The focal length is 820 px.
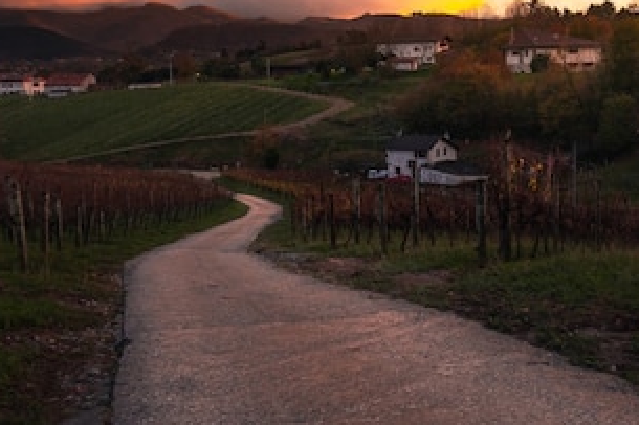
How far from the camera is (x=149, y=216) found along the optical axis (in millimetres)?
38272

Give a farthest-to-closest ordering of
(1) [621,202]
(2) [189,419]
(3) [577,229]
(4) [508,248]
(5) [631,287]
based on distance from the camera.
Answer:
1. (1) [621,202]
2. (3) [577,229]
3. (4) [508,248]
4. (5) [631,287]
5. (2) [189,419]

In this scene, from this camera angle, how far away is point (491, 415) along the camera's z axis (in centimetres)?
684

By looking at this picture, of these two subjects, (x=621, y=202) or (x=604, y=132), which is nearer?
(x=621, y=202)

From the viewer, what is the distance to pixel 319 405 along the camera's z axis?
23.6ft

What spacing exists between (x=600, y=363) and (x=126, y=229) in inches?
1047

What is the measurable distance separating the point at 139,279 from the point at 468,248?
7206 millimetres

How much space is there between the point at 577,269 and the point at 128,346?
7054 millimetres

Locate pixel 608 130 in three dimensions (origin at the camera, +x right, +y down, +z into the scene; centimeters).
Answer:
(2143, -610, 6206)

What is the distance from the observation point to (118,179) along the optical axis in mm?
44274

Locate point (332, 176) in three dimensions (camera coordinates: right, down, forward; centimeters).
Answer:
(102, -305, 7020)

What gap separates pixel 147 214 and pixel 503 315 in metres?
29.0

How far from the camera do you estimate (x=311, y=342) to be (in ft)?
32.1

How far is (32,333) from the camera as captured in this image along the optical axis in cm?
1028

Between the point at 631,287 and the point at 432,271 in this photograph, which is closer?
the point at 631,287

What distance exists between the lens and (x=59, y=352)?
378 inches

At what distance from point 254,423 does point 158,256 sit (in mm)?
17289

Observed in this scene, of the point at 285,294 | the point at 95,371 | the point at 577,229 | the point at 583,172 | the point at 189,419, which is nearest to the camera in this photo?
the point at 189,419

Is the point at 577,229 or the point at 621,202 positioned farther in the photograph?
the point at 621,202

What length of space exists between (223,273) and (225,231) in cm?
1993

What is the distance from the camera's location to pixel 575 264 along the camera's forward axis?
44.0 feet

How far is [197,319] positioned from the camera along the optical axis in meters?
11.6

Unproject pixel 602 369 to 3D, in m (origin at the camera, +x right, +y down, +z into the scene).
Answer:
(2.80, 1.56, 8.34)
